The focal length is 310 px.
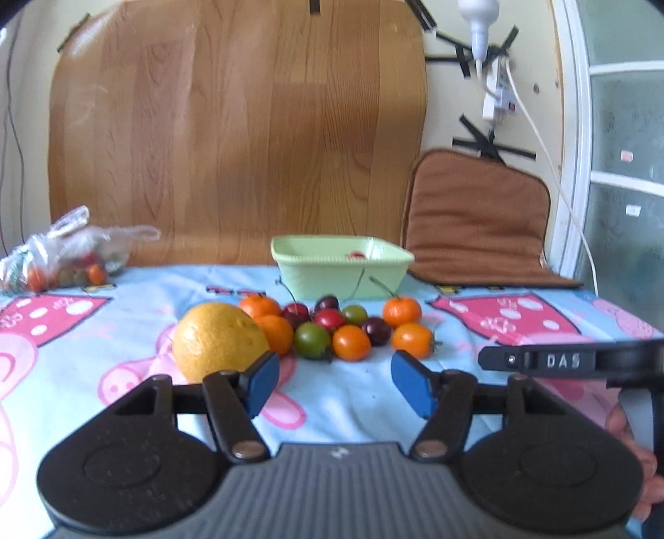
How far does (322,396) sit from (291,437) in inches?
1.71

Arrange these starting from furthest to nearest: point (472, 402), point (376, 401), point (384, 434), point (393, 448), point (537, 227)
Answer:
point (537, 227) > point (376, 401) > point (384, 434) > point (472, 402) > point (393, 448)

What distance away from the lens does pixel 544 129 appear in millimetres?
552

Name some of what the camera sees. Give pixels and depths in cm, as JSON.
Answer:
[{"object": "pale green basin", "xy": [342, 265], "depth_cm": 34.2}, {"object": "green tomato", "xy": [312, 339], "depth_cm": 24.0}, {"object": "wooden board", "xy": [237, 137], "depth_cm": 45.8}, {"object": "brown cushion", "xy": [477, 220], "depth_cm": 57.2}, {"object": "big yellow citrus", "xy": [220, 346], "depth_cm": 16.9}]

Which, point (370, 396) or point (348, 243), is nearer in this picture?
point (370, 396)

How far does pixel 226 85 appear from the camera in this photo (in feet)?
1.376

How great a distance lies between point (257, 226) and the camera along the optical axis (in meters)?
0.532

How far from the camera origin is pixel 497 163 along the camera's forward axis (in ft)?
1.797

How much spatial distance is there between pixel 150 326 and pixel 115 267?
0.214 meters

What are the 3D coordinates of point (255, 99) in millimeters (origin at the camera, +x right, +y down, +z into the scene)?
(-142, -311, 436)

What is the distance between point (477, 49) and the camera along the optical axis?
380mm

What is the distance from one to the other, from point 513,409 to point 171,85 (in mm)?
615

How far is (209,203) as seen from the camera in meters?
0.498

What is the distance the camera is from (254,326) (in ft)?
0.653

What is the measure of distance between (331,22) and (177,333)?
55.9 centimetres

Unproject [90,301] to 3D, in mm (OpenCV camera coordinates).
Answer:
(-319, 21, 301)

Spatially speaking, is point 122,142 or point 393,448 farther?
point 122,142

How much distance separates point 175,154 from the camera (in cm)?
45.3
